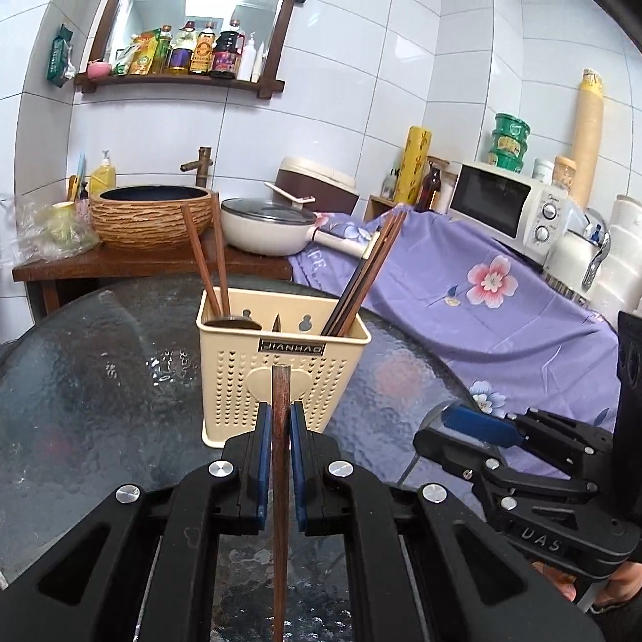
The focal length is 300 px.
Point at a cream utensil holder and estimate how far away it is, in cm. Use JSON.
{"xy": [237, 359], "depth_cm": 24.2}
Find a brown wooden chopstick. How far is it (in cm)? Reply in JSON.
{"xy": [199, 255], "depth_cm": 25.3}
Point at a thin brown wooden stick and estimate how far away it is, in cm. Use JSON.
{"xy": [281, 373], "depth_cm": 13.8}
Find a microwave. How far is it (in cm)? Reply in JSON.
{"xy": [525, 213], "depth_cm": 62.7}
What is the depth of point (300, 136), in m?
1.02
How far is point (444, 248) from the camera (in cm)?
86.1
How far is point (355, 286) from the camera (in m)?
0.29
